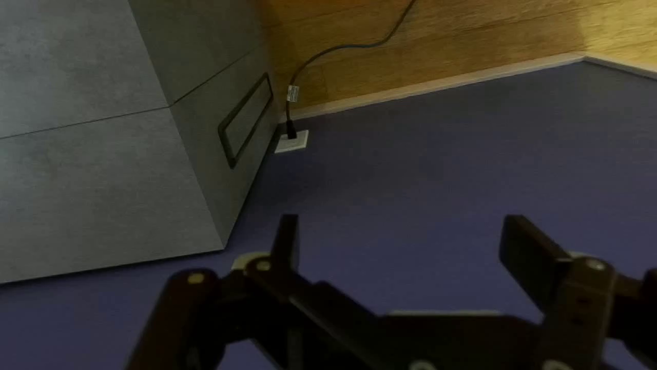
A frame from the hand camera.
How far does the camera sit from the wall outlet at column 292, row 144?
A. 1582 mm
B. 884 mm
Answer:
B. 884 mm
The point at column 236, row 44 to the wall outlet at column 292, row 144, how far?
A. 249 mm
B. 129 mm
C. 67 mm
D. 481 mm
Answer:
A. 249 mm
What's the camera depth reading for the point at column 10, row 183?
A. 237 mm
B. 334 mm
C. 471 mm
Answer:
C. 471 mm
